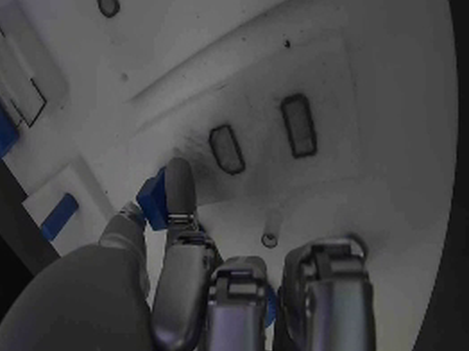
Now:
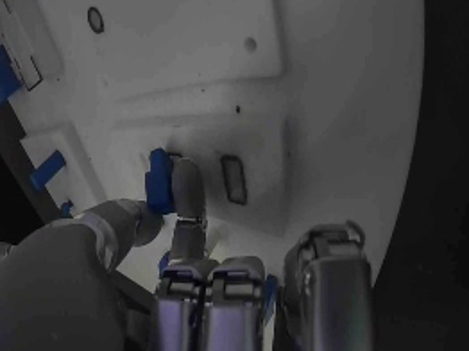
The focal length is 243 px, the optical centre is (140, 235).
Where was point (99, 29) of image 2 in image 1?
[113, 11]
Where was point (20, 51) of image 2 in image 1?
[17, 80]
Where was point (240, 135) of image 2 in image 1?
[300, 65]
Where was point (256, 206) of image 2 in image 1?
[330, 150]
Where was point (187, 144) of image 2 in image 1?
[234, 105]
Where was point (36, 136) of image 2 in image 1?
[40, 190]
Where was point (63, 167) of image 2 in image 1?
[75, 212]
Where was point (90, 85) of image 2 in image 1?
[102, 95]
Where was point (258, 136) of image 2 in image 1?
[320, 58]
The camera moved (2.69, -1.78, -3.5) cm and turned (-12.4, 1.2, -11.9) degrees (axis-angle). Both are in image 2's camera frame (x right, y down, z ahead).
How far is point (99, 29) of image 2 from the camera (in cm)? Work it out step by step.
Match in image 1: (113, 11)
Lens distortion: too large to triangulate
Estimated depth: about 11.3 cm
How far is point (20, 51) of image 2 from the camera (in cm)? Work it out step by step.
Match in image 1: (17, 80)
Lens distortion: too large to triangulate
Estimated depth: about 15.7 cm
